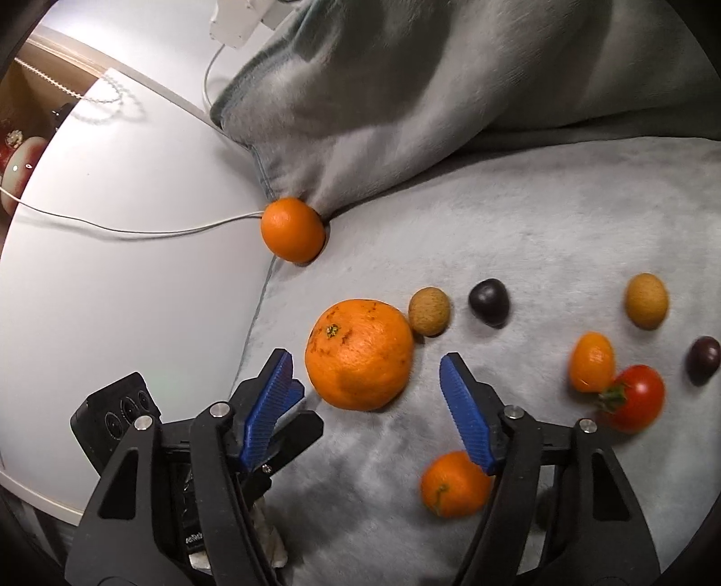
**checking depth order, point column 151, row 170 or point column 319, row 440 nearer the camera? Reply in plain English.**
The closer one is point column 319, row 440.

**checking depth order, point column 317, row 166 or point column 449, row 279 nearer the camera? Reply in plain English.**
The closer one is point column 449, row 279.

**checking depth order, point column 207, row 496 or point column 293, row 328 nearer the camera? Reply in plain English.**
The closer one is point column 207, row 496.

